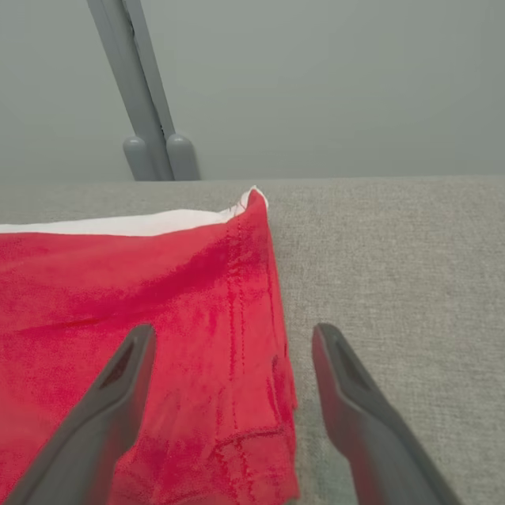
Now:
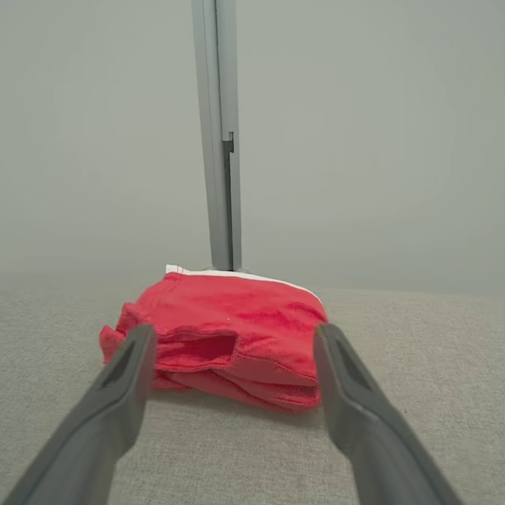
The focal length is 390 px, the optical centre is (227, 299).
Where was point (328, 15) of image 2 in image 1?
out of view
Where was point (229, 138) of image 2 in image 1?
out of view
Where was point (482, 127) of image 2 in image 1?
out of view
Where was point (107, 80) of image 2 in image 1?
out of view
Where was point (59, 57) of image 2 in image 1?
out of view
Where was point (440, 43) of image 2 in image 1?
out of view
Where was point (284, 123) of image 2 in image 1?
out of view
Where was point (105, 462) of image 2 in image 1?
on the gripper
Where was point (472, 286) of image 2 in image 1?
out of view
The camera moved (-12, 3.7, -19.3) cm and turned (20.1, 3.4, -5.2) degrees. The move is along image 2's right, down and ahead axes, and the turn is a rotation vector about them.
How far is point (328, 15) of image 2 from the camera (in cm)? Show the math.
In image 1: out of view, so can't triangulate
Depth by eye ≈ 59.5 cm
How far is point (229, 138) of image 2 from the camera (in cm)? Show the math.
In image 1: out of view, so can't triangulate
Depth by eye ≈ 72.1 cm
